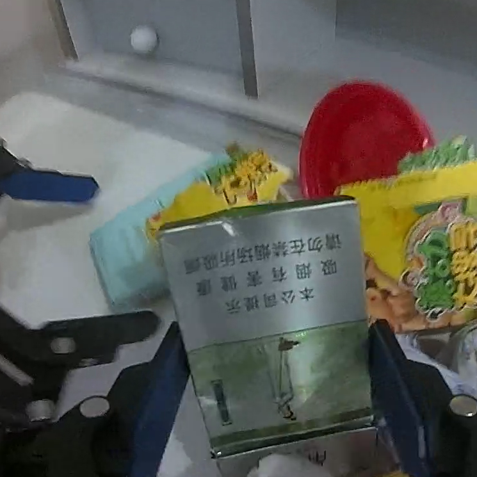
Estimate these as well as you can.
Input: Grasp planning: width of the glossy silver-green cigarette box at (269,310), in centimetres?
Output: 5 centimetres.
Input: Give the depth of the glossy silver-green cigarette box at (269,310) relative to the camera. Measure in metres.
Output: 0.11 metres.
